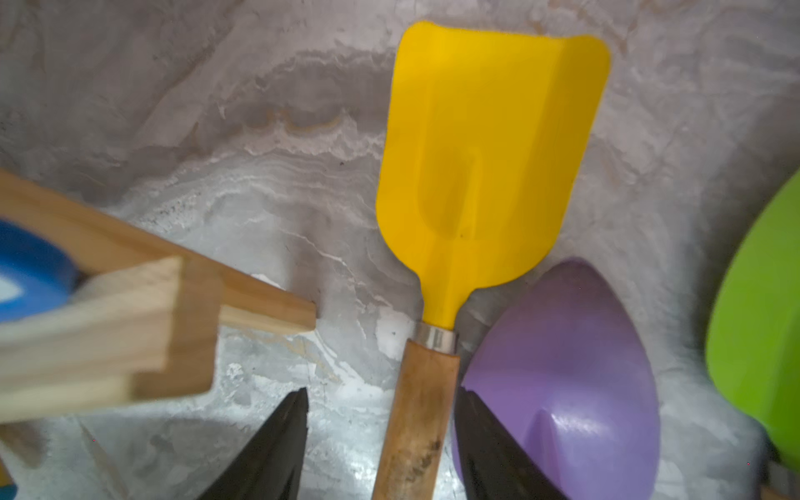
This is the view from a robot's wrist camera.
**Question:** If you removed whichever of the purple shovel located at [563, 368] or the wooden handle located at [416, 416] is further right in the image, which would remain?
**Answer:** the wooden handle

**Question:** Suppose the frame gets spun around a half turn. Would the wooden handle located at [416, 416] then be to the right or left of the purple shovel located at [563, 368]?
**Answer:** right

**Question:** If objects in the photo were listed from top to bottom, which of the wooden handle located at [416, 416] or the yellow shovel located at [485, 165] would come later?
**Answer:** the wooden handle

